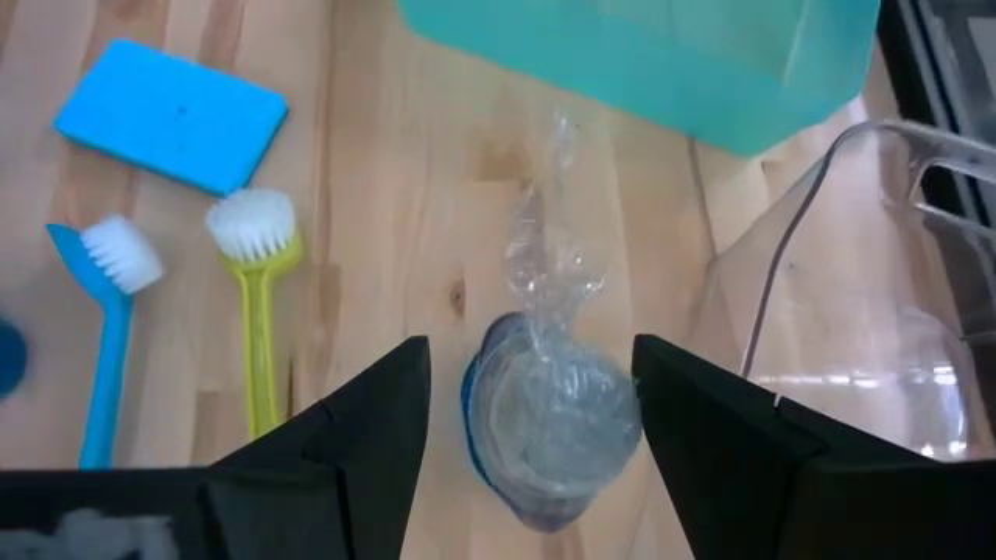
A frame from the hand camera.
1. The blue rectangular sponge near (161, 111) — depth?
26.9 cm
